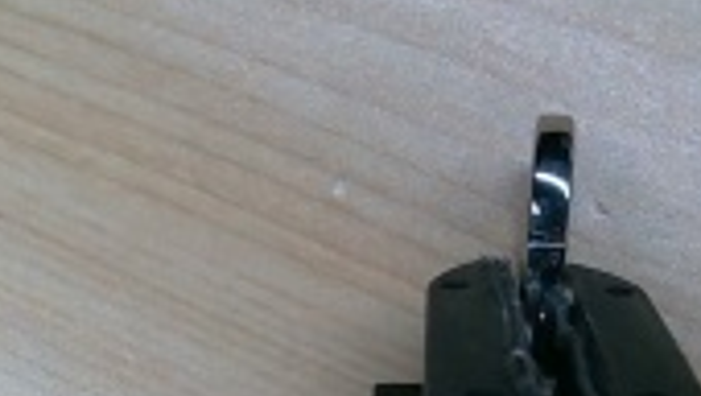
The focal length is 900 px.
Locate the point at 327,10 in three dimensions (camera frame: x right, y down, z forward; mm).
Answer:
(-2, -24, 120)

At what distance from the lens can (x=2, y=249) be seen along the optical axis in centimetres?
11.7

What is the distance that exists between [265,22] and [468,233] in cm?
3.7

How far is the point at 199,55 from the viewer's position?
0.393 feet

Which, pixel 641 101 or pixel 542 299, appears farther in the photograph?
pixel 641 101

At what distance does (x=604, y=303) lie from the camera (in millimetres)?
85

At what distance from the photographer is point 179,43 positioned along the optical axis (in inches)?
4.74

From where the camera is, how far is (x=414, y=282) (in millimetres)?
111

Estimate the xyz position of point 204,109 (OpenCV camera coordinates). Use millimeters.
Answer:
(-18, -11, 118)

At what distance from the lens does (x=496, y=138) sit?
0.375ft

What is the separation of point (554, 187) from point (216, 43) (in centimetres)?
5.1

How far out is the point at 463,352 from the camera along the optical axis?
0.080 meters

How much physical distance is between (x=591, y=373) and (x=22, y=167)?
7.7 cm

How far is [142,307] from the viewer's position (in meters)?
0.114

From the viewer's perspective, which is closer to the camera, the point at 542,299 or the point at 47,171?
the point at 542,299

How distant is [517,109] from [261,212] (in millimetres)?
35
